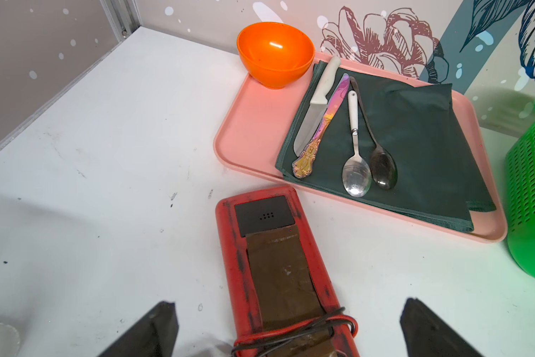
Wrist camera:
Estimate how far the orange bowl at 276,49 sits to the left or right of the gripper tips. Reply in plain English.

Approximately 2.1 centimetres left.

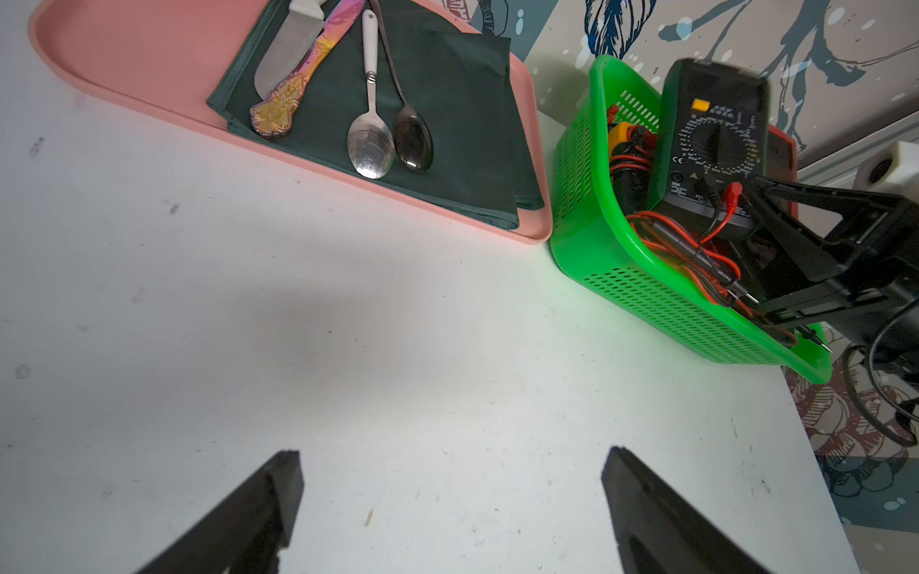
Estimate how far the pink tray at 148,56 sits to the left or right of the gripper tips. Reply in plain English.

Approximately 19.6 centimetres left.

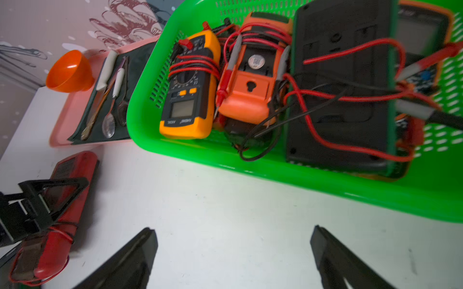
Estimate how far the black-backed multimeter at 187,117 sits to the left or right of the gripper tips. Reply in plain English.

Approximately 5.7 centimetres left.

